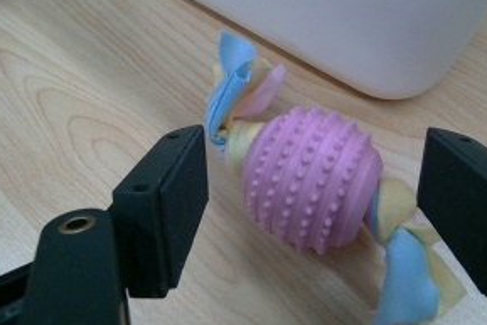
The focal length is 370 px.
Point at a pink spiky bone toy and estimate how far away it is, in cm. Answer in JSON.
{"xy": [304, 157], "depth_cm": 12.4}
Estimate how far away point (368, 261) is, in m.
0.161
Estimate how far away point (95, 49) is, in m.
0.221
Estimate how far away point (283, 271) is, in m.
0.158
